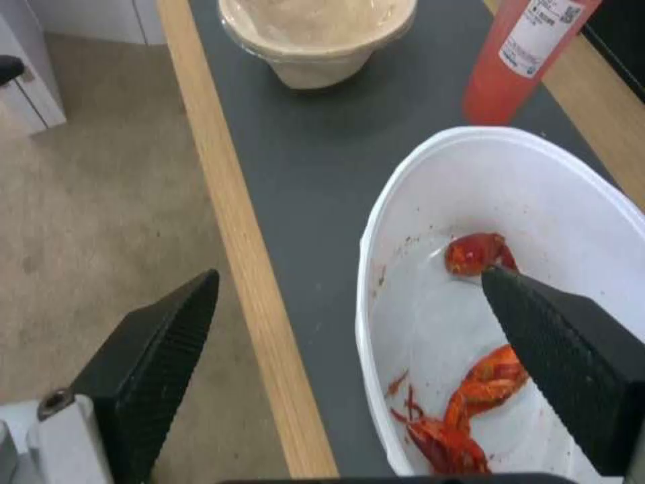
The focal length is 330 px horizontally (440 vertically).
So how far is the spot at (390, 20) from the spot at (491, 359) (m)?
That's roughly 0.258 meters.
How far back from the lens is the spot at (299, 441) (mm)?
Looks like 249 millimeters.
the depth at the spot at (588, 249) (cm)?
Approximately 26.3 centimeters.
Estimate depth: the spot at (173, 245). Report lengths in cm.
111.5 centimeters or so.
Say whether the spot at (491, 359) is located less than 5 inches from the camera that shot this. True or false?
false
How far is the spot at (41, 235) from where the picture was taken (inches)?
Depth: 42.0 inches.
